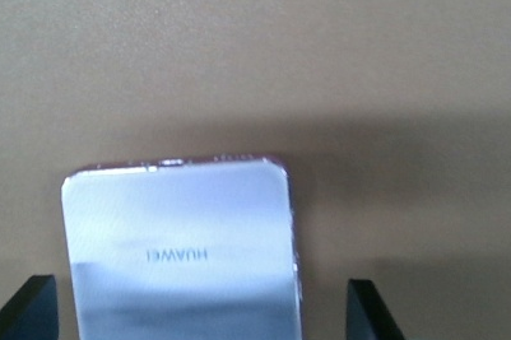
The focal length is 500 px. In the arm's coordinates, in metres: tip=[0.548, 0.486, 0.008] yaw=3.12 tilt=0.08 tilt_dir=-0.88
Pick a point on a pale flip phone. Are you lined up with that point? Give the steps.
Pale flip phone: pixel (184, 282)
Where the gripper would land: (206, 290)
Offset right in the picture: about -0.006 m
Offset up in the picture: about 0.007 m
Picture right, in the arm's axes = (cos(yaw), sin(yaw)) = (cos(3.12), sin(3.12)) = (-1.000, 0.022)
Picture up, in the arm's axes = (-sin(yaw), cos(yaw)) = (-0.022, -1.000)
Move = offset right * picture right + offset up * picture up = -0.006 * (-1.000, 0.022) + 0.007 * (-0.022, -1.000) = (0.006, -0.007) m
New position = tip + move = (0.548, 0.486) + (0.006, -0.007) = (0.554, 0.479) m
Distance to move = sqrt(0.006^2 + (-0.007)^2) = 0.009 m
Lined up (within 0.02 m)? 0.009 < 0.02, so yes
